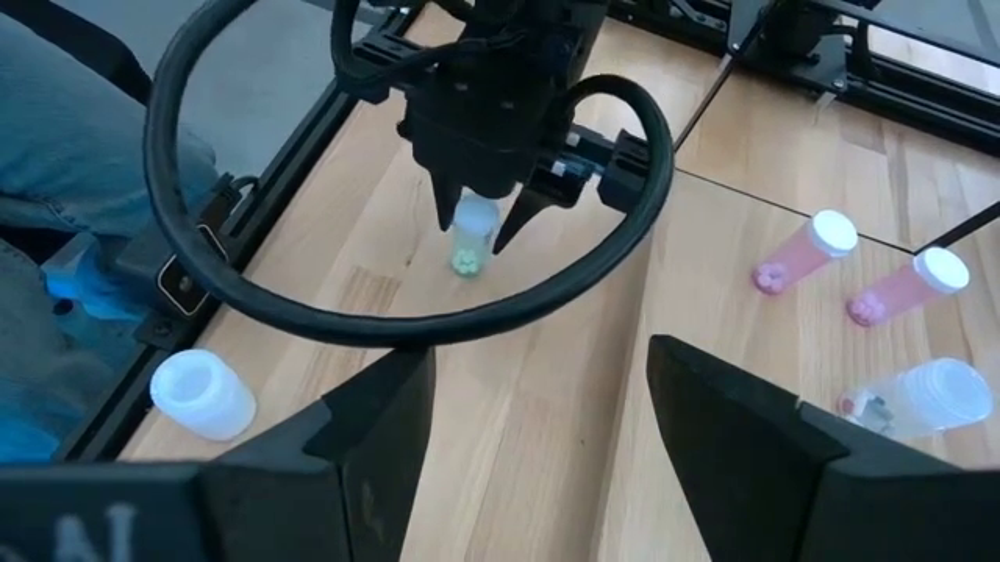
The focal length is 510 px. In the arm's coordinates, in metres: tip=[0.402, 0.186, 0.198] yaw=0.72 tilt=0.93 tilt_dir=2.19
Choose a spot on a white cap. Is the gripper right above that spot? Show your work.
White cap: pixel (939, 266)
Spot straight below the gripper: (464, 509)
Gap right in the image: about 0.256 m
Gap up in the image: about 0.117 m
Image right, in the arm's axes = (cos(yaw), sin(yaw)) = (cos(0.72), sin(0.72)) = (0.752, 0.659)
Image up, in the arm's axes = (-sin(yaw), cos(yaw)) = (-0.659, 0.752)
Move = gap right * image right + gap up * image up = 0.256 * (0.752, 0.659) + 0.117 * (-0.659, 0.752) = (0.115, 0.257) m
Goal = tip + move = (0.402, 0.186) + (0.115, 0.257) = (0.517, 0.443) m
Distance to move = sqrt(0.115^2 + 0.257^2) = 0.282 m
Lined up (within 0.02 m)? 0.282 >= 0.02, so no
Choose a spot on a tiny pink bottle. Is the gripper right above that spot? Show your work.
Tiny pink bottle: pixel (821, 242)
Spot straight below the gripper: (464, 509)
Gap right in the image: about 0.185 m
Gap up in the image: about 0.126 m
Image right, in the arm's axes = (cos(yaw), sin(yaw)) = (cos(0.72), sin(0.72)) = (0.752, 0.659)
Image up, in the arm's axes = (-sin(yaw), cos(yaw)) = (-0.659, 0.752)
Move = gap right * image right + gap up * image up = 0.185 * (0.752, 0.659) + 0.126 * (-0.659, 0.752) = (0.056, 0.217) m
Goal = tip + move = (0.402, 0.186) + (0.056, 0.217) = (0.458, 0.403) m
Distance to move = sqrt(0.056^2 + 0.217^2) = 0.224 m
Lined up (within 0.02 m)? 0.224 >= 0.02, so no
